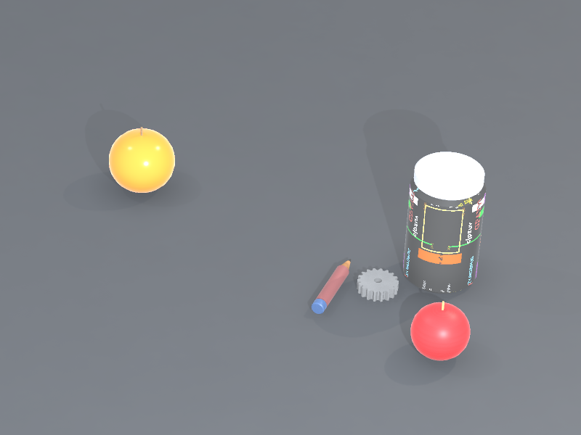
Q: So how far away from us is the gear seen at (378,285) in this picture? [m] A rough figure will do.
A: 2.2
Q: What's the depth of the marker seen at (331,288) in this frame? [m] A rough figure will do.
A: 2.2
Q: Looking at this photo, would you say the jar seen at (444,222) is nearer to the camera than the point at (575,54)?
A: yes
